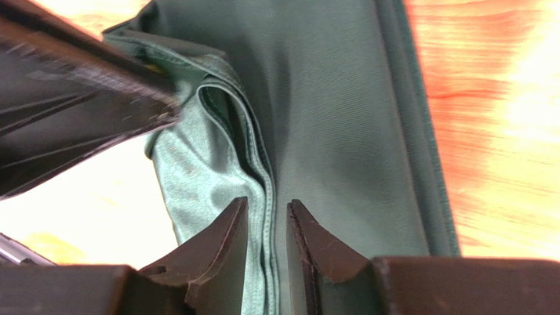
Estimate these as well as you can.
Input: What's the depth to point 325,233, in centimetres?
Output: 10.1 cm.
Input: Can you tell how far point 319,67 is from the camera, in centimetres?
Output: 15.0 cm.
Input: Does the camera see point 545,196 at a greater distance than point 190,139? Answer yes or no.
Output: No.
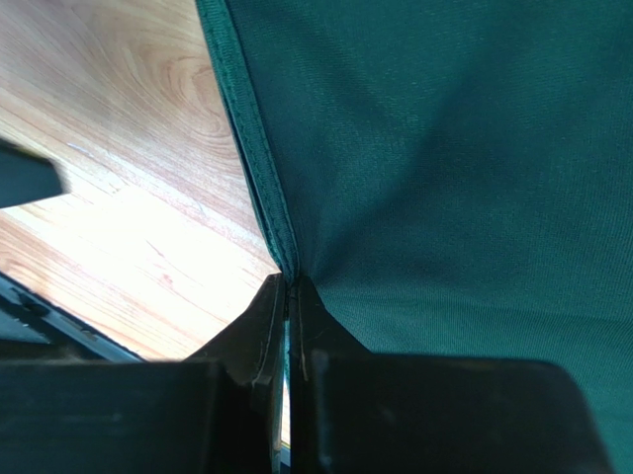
Input: What's the depth to point 287,88, in centimetres?
Output: 12.8 cm.
Input: Can you tell how far point 467,411 is from the camera, in centimetres?
Output: 3.2 cm.
